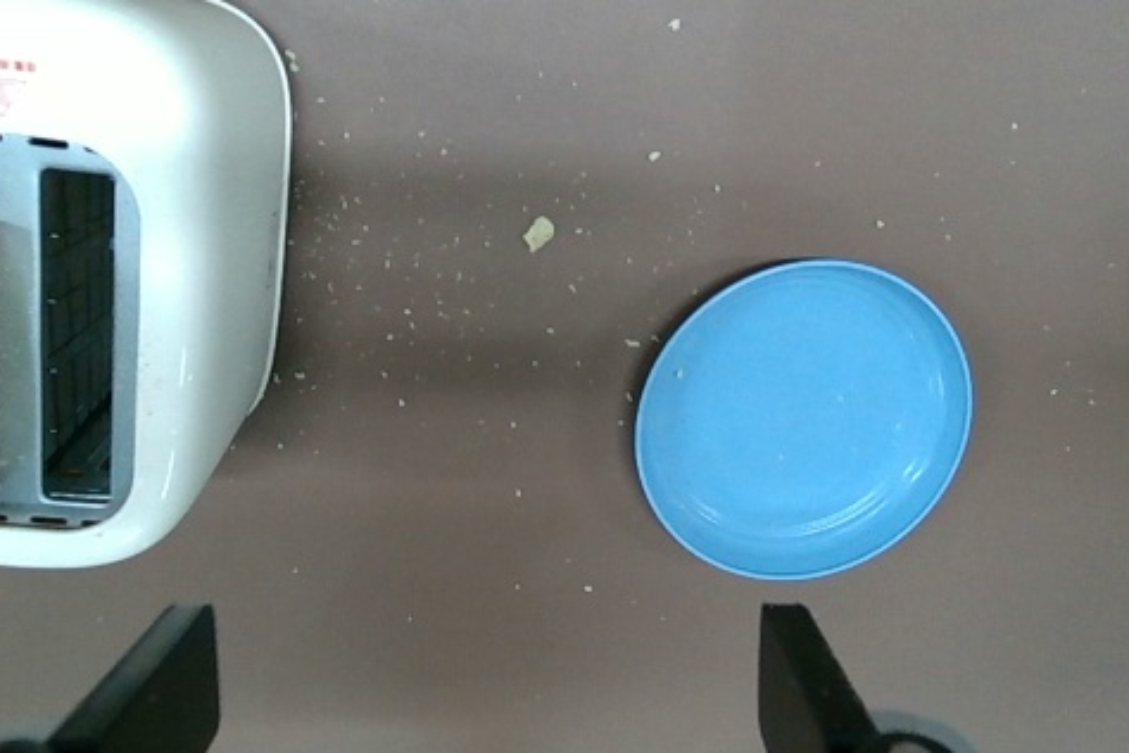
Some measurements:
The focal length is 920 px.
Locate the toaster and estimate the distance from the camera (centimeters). (174, 148), 32.0 centimetres
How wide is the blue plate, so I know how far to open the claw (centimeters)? Roughly 19.9 centimetres.
